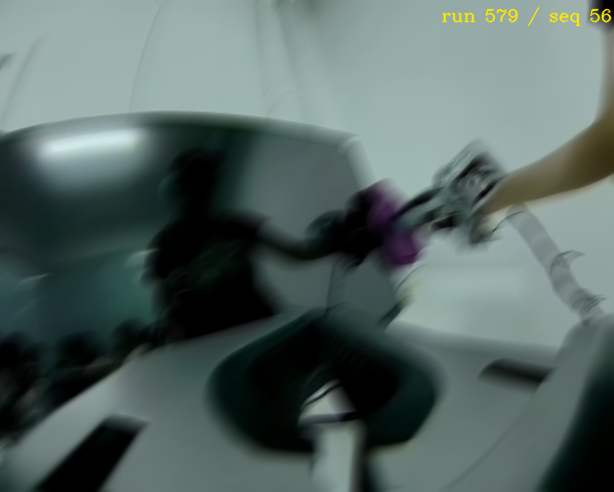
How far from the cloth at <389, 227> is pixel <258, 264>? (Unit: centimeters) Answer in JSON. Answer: {"result_cm": 24.8}
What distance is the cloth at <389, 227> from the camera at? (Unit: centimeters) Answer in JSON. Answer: {"result_cm": 33.3}
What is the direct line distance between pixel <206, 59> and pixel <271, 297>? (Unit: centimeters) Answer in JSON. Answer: {"result_cm": 90.9}
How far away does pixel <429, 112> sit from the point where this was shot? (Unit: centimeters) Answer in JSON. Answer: {"result_cm": 54.5}
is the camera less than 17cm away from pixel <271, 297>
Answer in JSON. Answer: {"result": false}
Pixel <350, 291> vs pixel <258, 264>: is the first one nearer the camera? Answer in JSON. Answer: {"result": false}
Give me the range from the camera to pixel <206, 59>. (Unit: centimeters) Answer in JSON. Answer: {"result_cm": 49.0}
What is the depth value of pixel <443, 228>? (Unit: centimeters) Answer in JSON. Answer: {"result_cm": 29.3}
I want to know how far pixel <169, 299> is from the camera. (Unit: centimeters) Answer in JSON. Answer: {"result_cm": 15.7}
